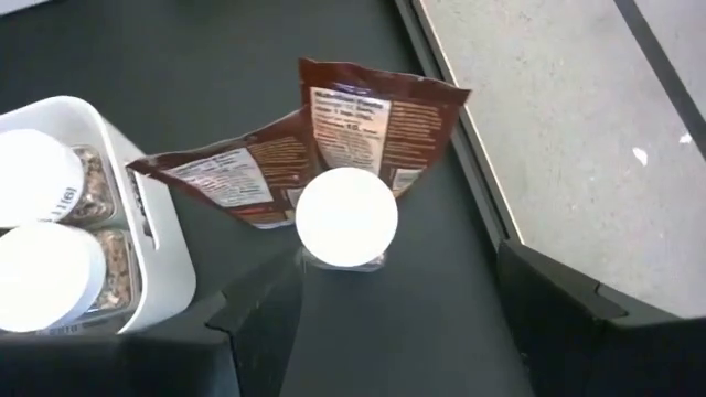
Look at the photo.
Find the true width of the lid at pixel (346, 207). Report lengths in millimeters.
44 mm

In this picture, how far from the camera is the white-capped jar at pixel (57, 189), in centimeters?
15.4 cm

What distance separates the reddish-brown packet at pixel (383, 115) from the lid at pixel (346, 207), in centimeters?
5.4 cm

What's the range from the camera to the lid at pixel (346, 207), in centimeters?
15.5 cm

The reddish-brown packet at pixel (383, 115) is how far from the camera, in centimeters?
17.8 cm

